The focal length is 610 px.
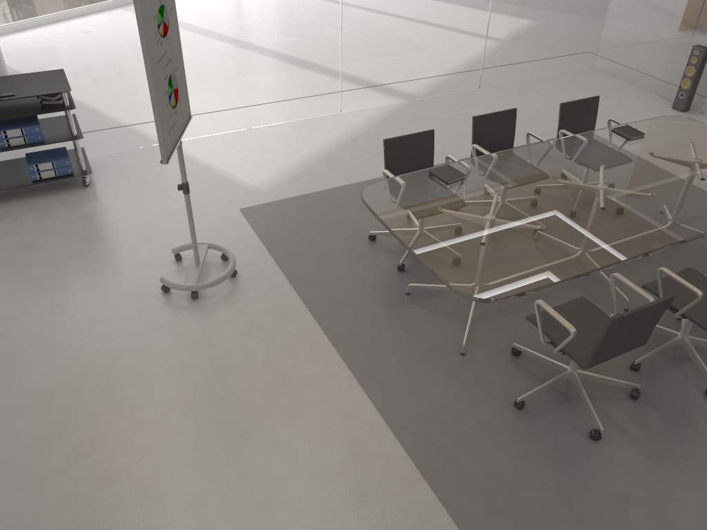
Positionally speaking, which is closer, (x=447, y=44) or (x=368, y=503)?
(x=368, y=503)

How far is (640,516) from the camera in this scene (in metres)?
2.86

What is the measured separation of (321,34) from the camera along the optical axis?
6151 mm

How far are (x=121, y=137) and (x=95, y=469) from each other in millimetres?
3677

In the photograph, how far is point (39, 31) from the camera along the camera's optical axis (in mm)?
5024

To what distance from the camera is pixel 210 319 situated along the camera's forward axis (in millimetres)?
3919

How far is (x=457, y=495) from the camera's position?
115 inches

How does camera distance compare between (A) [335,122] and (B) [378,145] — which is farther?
(A) [335,122]

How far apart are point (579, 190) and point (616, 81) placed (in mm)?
4697

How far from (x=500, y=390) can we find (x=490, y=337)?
44 centimetres

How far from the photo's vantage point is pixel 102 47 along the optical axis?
530 cm

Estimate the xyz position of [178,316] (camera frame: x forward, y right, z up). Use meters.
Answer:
(3.94, -1.13, -0.33)

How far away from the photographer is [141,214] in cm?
494

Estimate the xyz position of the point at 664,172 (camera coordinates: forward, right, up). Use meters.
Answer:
(4.14, 2.10, 0.62)

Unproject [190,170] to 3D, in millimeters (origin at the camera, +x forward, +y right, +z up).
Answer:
(5564, -1478, 856)

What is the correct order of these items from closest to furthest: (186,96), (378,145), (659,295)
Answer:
(659,295) < (186,96) < (378,145)

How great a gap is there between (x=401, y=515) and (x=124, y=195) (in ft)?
11.9

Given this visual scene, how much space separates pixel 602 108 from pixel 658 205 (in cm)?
369

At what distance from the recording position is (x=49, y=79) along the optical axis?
16.3 ft

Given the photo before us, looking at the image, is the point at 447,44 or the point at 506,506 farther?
the point at 447,44

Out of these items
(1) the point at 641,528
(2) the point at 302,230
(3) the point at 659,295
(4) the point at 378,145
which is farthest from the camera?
(4) the point at 378,145

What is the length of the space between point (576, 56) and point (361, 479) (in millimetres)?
6801

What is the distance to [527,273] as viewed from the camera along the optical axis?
3.17 meters
